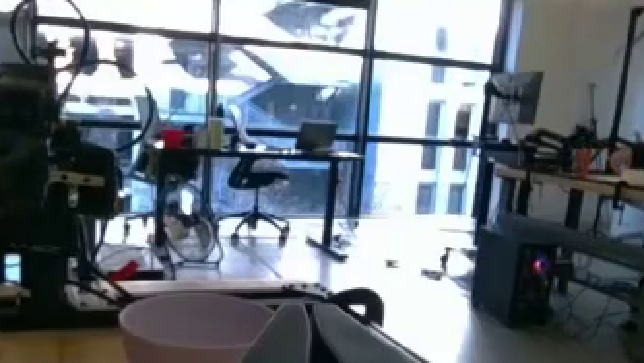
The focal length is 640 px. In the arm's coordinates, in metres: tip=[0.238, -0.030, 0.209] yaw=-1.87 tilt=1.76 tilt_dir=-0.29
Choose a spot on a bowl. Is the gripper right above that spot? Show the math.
Bowl: pixel (177, 360)
Spot straight below the gripper: below the image
Gap right in the image ~ -0.077 m
Gap up in the image ~ 0.394 m
Image right, in the arm's axes = (cos(yaw), sin(yaw)) = (cos(-1.87), sin(-1.87)) = (-0.295, -0.956)
Image up, in the arm's axes = (-sin(yaw), cos(yaw)) = (0.956, -0.295)
Move = gap right * image right + gap up * image up = -0.077 * (-0.295, -0.956) + 0.394 * (0.956, -0.295) = (0.399, -0.043) m
Target = tip + move = (0.238, -0.030) + (0.399, -0.043) = (0.637, -0.073) m
Distance to move = sqrt(0.399**2 + (-0.043)**2) = 0.401 m
Lined up (within 0.02 m)? 0.401 >= 0.02, so no
